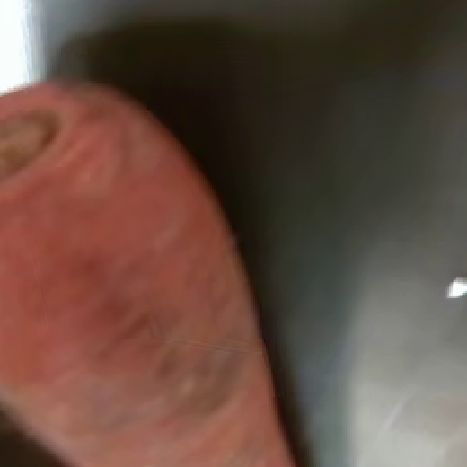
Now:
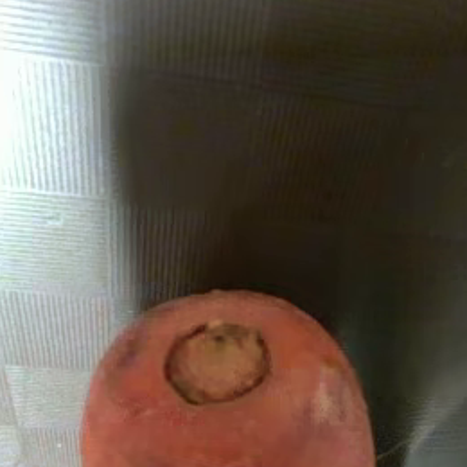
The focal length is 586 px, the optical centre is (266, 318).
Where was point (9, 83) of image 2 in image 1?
out of view
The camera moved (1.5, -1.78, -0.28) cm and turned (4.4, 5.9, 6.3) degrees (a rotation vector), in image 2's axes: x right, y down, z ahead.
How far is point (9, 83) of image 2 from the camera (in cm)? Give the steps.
In image 1: out of view, so can't triangulate
Depth ≈ 4.7 cm
